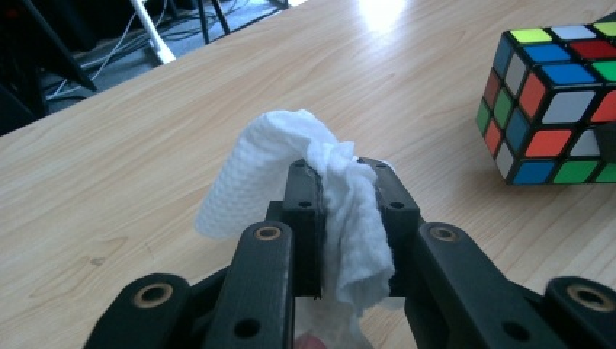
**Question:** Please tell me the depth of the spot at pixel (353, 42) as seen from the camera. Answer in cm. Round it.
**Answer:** 32 cm

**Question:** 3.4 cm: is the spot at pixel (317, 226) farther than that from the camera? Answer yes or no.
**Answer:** yes

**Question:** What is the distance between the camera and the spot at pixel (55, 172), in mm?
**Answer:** 260 mm

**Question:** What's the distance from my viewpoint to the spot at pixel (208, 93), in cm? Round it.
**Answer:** 30 cm

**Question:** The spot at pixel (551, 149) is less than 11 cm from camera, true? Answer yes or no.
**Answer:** no

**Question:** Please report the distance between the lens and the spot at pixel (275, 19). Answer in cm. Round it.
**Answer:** 38 cm

